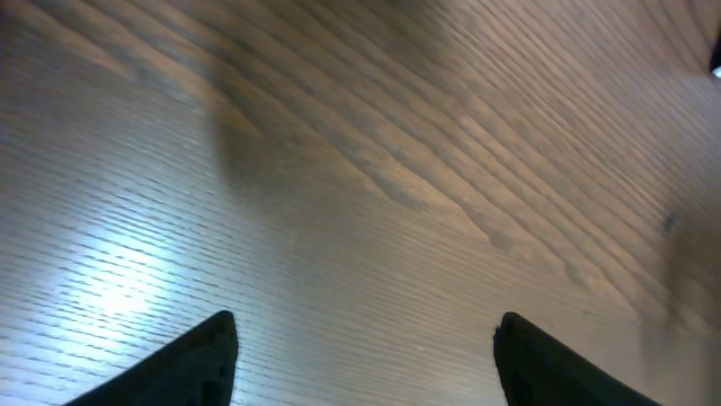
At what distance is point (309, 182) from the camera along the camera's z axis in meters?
0.198

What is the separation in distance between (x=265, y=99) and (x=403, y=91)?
7.7cm

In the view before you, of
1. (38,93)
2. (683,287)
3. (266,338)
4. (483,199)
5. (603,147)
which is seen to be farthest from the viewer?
(683,287)

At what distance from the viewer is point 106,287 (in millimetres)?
173

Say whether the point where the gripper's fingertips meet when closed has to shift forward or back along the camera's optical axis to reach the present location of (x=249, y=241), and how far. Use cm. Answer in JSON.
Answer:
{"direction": "forward", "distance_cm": 9.8}

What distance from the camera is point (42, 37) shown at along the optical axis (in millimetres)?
147

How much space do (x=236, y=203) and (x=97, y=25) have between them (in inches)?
3.74

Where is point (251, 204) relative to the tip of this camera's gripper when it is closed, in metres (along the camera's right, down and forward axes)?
(-0.057, -0.033, 0.094)

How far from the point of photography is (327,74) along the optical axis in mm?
190

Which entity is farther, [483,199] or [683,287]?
[683,287]

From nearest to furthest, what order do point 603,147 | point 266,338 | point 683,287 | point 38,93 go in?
point 38,93 → point 266,338 → point 603,147 → point 683,287

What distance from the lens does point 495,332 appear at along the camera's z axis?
0.269 m

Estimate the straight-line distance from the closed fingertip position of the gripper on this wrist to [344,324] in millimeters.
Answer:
134

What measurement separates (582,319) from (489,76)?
21.8 cm

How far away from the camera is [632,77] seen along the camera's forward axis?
0.268m

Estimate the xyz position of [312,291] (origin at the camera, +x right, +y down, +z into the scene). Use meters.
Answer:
(-0.029, 0.051, 0.211)

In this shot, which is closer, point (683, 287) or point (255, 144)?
point (255, 144)

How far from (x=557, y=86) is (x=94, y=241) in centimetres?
28.4

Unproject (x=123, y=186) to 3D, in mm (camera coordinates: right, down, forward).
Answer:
(-111, -7, 168)

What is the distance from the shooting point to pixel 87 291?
171 mm

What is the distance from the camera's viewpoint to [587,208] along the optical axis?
0.278 m

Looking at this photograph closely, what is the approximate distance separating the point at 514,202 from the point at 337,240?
0.127 meters

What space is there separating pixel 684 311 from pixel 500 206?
26.7 cm

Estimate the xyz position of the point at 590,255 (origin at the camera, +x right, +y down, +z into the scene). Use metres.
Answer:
(0.182, 0.042, 0.290)

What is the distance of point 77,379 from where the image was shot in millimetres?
176

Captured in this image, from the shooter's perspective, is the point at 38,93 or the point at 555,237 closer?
the point at 38,93

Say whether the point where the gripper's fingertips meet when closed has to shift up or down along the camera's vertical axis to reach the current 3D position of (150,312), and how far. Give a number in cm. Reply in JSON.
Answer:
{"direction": "down", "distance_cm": 2.2}
